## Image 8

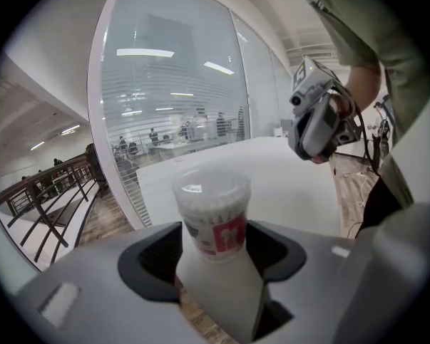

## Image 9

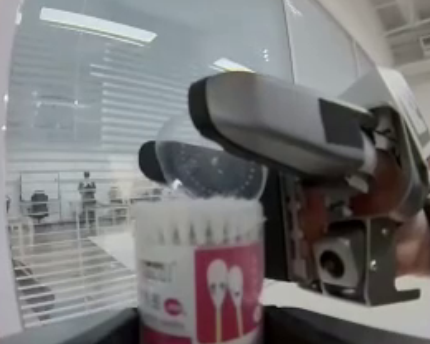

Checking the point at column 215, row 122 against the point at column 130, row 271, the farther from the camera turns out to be the point at column 130, row 271.
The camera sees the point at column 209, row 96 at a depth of 0.08 m.
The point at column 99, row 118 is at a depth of 0.56 m.
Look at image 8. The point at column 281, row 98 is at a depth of 1.45 m.
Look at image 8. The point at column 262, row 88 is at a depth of 1.02 m.
